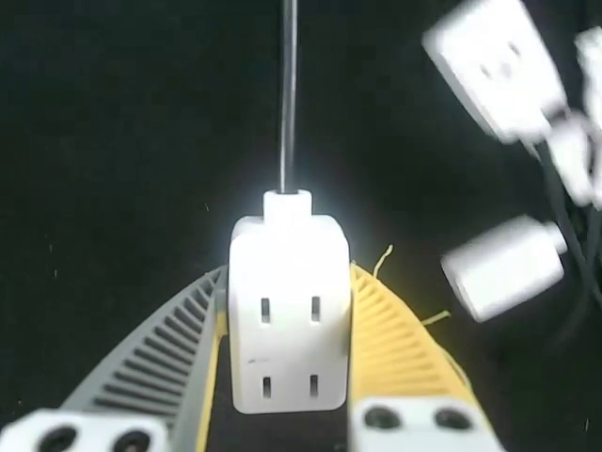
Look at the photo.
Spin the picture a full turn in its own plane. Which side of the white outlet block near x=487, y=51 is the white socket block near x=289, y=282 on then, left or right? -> left
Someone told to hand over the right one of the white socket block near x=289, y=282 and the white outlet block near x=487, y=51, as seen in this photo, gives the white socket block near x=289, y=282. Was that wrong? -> yes
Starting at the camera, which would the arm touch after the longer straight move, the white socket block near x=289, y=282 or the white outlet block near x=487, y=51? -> the white outlet block
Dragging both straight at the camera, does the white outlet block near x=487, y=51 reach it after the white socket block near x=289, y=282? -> yes
